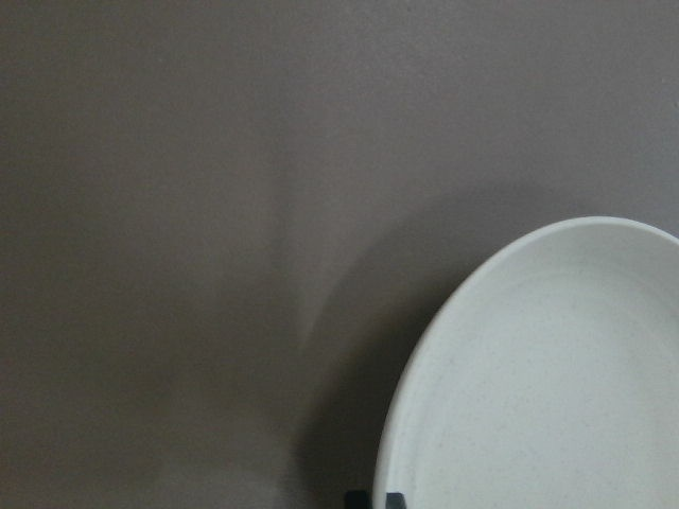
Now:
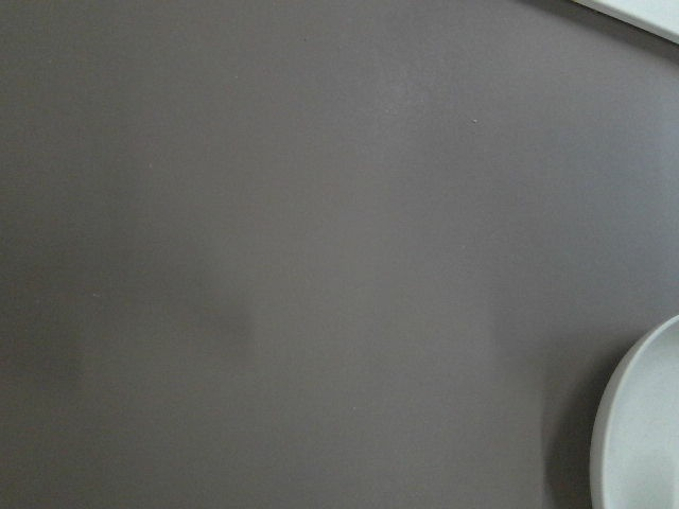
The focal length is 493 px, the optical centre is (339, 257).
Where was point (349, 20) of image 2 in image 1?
out of view
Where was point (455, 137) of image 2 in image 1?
out of view
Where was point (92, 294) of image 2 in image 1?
out of view
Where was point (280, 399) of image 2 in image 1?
out of view
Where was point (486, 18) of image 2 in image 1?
out of view
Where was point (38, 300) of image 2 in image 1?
out of view
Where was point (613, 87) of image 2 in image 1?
out of view
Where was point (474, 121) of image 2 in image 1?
out of view
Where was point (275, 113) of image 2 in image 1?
out of view
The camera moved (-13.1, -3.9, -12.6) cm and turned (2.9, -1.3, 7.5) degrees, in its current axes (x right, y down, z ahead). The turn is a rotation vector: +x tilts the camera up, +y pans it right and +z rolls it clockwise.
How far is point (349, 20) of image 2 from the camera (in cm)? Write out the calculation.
Same point in image 1: out of view, so can't triangulate
Estimated depth ≈ 27.2 cm
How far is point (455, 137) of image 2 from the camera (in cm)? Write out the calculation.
Same point in image 1: out of view, so can't triangulate
Estimated depth ≈ 28.7 cm
